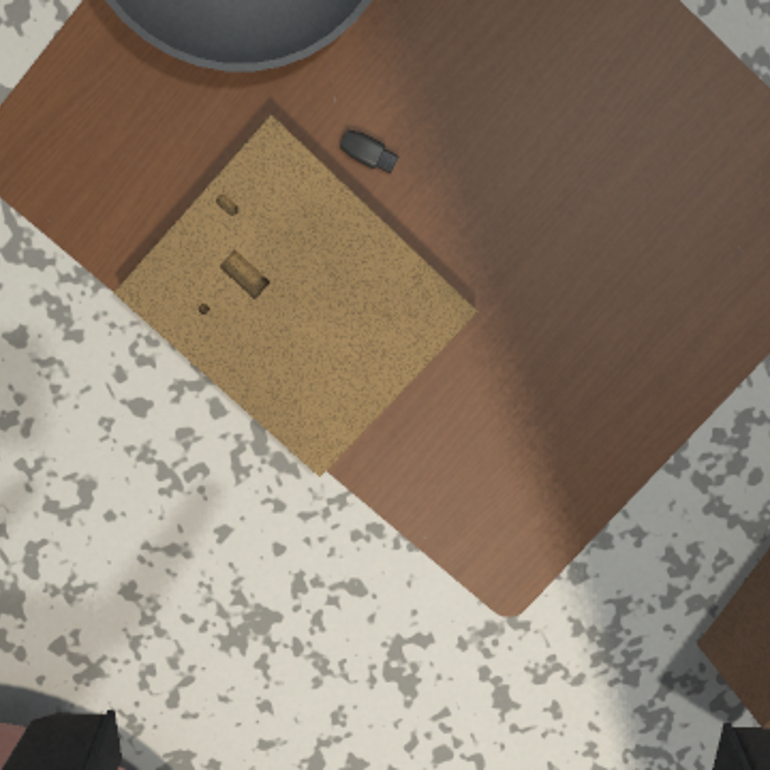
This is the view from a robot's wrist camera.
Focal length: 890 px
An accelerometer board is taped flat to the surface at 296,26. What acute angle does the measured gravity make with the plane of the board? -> about 52 degrees
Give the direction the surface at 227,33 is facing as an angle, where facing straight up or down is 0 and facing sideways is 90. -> about 35 degrees
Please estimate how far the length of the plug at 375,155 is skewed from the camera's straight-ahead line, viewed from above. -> about 61 degrees
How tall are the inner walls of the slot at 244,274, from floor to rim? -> about 1.0 cm
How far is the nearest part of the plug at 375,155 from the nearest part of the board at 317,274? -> about 1.0 cm
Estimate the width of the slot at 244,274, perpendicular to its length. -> about 1.0 cm
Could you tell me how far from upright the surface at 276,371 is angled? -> about 90 degrees
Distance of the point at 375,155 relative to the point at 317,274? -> about 5.6 cm
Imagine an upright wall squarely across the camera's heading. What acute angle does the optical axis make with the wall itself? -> about 10 degrees
